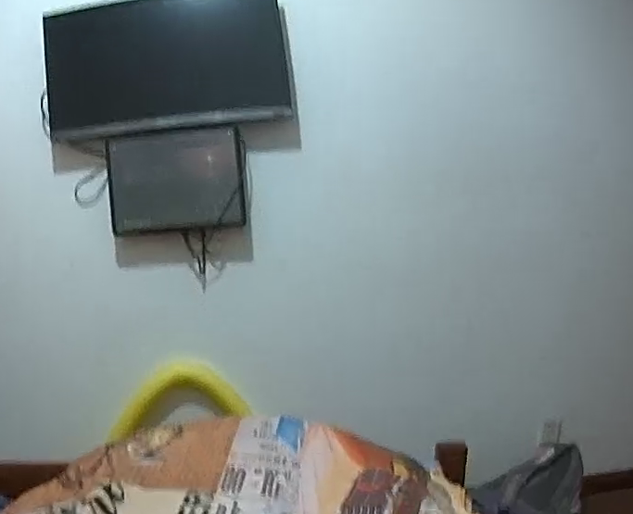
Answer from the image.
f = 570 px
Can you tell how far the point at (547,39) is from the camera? ~1809 millimeters
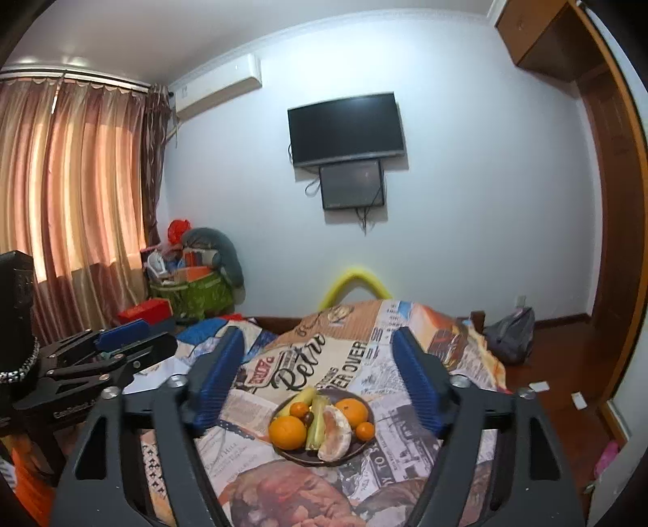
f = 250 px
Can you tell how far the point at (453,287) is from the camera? ~1524 millimeters
